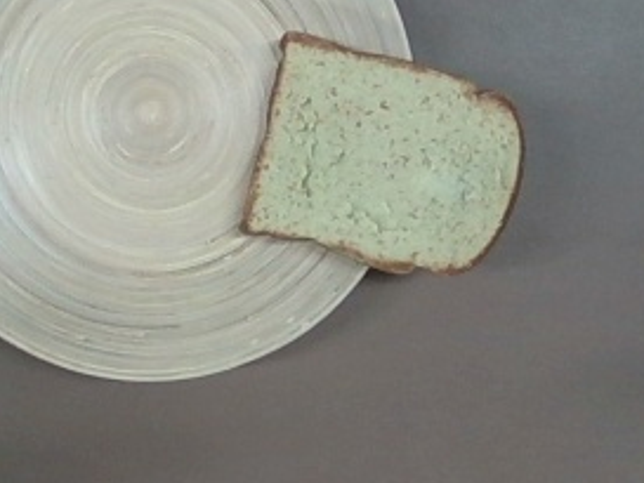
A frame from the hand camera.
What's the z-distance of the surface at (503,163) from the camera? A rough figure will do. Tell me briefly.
Its depth is about 0.49 m.
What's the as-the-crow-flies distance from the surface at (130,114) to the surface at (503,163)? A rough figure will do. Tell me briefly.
Best guess: 0.22 m.
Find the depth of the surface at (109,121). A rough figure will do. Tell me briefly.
I'd estimate 0.54 m.
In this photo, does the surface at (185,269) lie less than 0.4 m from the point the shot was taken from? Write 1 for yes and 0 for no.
0
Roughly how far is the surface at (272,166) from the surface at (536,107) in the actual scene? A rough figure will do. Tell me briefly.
Somewhere around 0.17 m.
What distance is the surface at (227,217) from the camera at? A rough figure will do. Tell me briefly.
That's 0.55 m.
